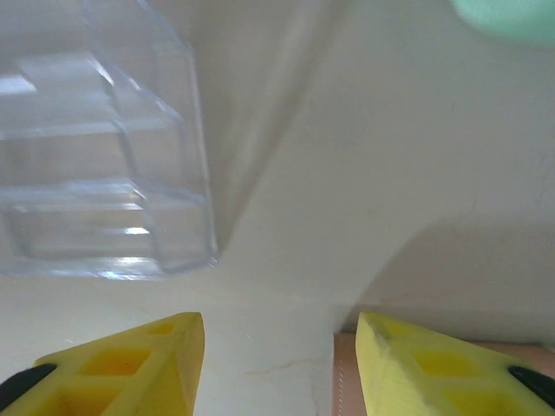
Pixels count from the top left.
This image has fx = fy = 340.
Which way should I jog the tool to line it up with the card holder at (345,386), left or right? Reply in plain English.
In the photo, the card holder at (345,386) is found to the right of the gripper.
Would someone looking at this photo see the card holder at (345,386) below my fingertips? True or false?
True.
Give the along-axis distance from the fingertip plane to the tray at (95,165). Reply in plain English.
The remaining forward travel before the fingers are even with the tray at (95,165) is 0.076 metres.
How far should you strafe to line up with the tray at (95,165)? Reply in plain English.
The off-center distance of the tray at (95,165) from the gripper centerline is 0.084 metres left.
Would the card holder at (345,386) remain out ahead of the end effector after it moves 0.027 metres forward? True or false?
True
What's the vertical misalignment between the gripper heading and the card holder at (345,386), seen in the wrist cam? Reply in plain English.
To line the gripper up with the card holder at (345,386) in its own frame, it must move 0.080 metres down.
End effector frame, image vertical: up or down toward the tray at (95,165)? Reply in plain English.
As shown by the wrist cam, the gripper reaches the tray at (95,165) in aim by moving up.
